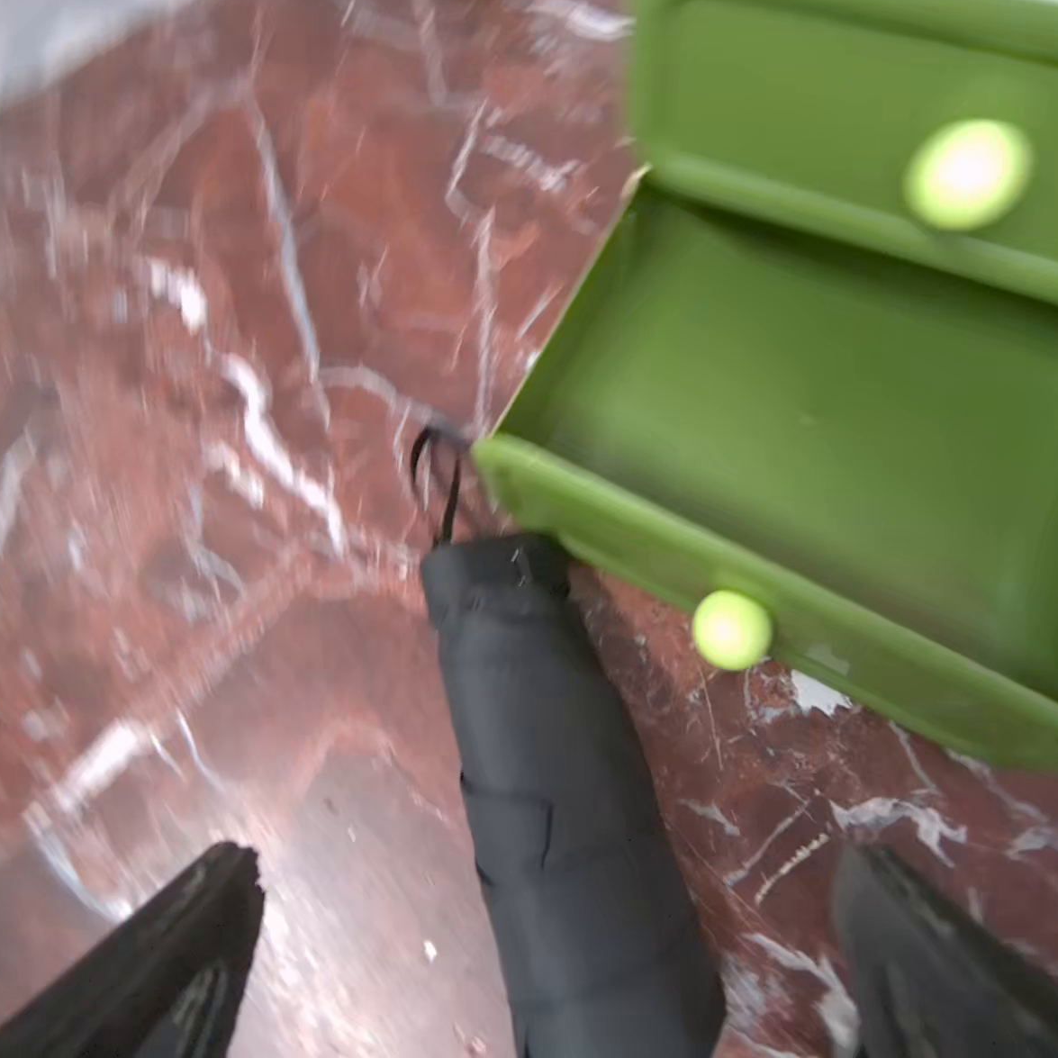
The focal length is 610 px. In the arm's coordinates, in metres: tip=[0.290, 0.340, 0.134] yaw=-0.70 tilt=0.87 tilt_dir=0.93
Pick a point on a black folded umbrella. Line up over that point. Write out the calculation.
Black folded umbrella: pixel (562, 819)
Where the gripper would land: (567, 839)
Offset right in the image ≈ -0.002 m
Offset up in the image ≈ 0.005 m
Image right, in the arm's axes = (cos(yaw), sin(yaw)) = (cos(-0.70), sin(-0.70)) = (0.765, -0.644)
Image up, in the arm's axes = (-sin(yaw), cos(yaw)) = (0.644, 0.765)
Move = offset right * image right + offset up * image up = -0.002 * (0.765, -0.644) + 0.005 * (0.644, 0.765) = (0.002, 0.005) m
Goal = tip + move = (0.290, 0.340) + (0.002, 0.005) = (0.292, 0.345) m
Length of the move = sqrt(0.002^2 + 0.005^2) = 0.005 m
Lined up already (within 0.02 m)? 0.005 < 0.02, so yes
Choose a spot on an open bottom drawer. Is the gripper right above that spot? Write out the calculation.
Open bottom drawer: pixel (869, 464)
Where the gripper would land: (567, 839)
Offset right in the image ≈ 0.119 m
Offset up in the image ≈ 0.126 m
Image right, in the arm's axes = (cos(yaw), sin(yaw)) = (cos(-0.70), sin(-0.70)) = (0.765, -0.644)
Image up, in the arm's axes = (-sin(yaw), cos(yaw)) = (0.644, 0.765)
Move = offset right * image right + offset up * image up = 0.119 * (0.765, -0.644) + 0.126 * (0.644, 0.765) = (0.172, 0.020) m
Goal = tip + move = (0.290, 0.340) + (0.172, 0.020) = (0.462, 0.360) m
Length of the move = sqrt(0.172^2 + 0.020^2) = 0.173 m
Lined up (within 0.02 m)? 0.173 >= 0.02, so no
